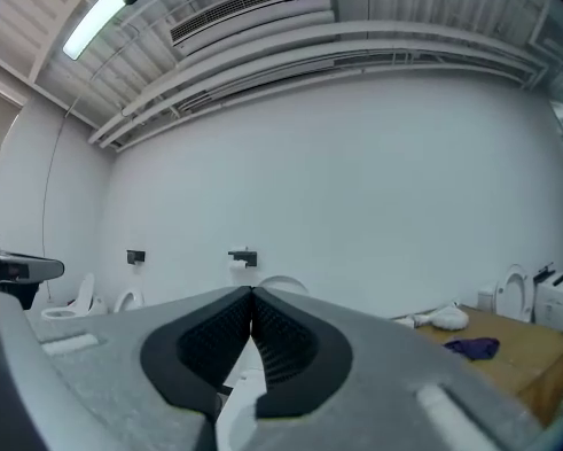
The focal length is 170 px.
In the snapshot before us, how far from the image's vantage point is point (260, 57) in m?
1.016

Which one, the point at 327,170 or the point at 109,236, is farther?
the point at 109,236

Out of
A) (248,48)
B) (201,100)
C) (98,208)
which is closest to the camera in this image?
(248,48)

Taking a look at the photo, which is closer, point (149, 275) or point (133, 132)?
point (149, 275)

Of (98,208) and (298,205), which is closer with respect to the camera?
(298,205)

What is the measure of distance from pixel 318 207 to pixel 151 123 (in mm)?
2312

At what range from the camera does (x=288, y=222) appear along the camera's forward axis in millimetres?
1138

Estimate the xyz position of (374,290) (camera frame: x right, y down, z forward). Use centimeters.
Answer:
(54.9, 38.8, 97.0)

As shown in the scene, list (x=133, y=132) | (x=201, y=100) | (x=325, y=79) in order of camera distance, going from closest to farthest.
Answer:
1. (x=325, y=79)
2. (x=201, y=100)
3. (x=133, y=132)

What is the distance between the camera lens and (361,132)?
1.140 m

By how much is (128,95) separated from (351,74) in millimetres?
2389

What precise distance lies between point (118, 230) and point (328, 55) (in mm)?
2726

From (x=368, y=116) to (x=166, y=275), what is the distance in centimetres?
206.5

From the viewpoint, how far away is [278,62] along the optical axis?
1.017 metres

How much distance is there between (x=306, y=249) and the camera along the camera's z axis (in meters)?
1.086

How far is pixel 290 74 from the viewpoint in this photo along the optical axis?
3.985 ft

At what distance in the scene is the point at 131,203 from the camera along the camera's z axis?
147.5 cm

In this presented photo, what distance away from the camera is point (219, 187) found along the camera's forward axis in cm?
128.1

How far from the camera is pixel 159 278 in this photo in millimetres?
1246

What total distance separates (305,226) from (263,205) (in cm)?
32.3

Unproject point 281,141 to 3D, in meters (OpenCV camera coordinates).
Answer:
(0.012, -0.644, 1.249)

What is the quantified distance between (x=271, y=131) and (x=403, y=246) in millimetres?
1247

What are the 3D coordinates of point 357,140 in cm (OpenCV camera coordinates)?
(56.3, -59.5, 113.8)
